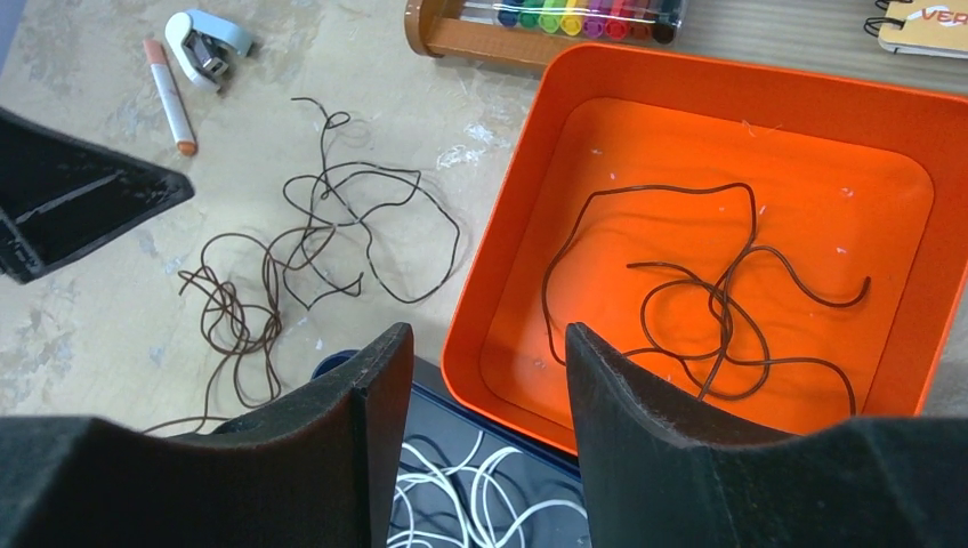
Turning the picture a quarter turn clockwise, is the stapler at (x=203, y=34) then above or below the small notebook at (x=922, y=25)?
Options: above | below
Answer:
above
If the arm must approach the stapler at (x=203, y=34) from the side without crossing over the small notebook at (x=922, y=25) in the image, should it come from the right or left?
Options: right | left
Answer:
left
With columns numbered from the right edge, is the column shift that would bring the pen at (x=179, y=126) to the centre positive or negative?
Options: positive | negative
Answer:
negative
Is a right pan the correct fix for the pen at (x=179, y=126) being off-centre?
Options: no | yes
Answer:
no
